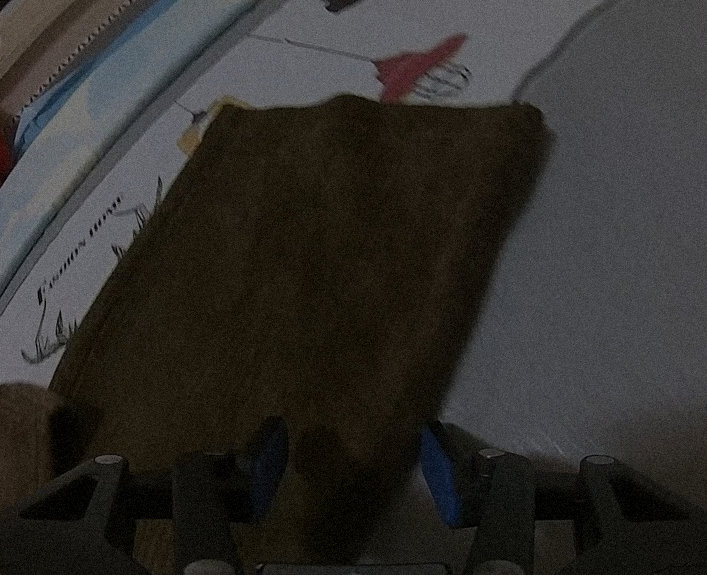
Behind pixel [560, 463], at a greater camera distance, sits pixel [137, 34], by 45.3 cm.
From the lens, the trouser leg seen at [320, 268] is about 20.1 cm away.
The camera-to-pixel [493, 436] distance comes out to 15.7 cm.
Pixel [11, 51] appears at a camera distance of 89.9 cm.
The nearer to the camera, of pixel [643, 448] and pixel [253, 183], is pixel [643, 448].
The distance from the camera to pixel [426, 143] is 21.6 cm.
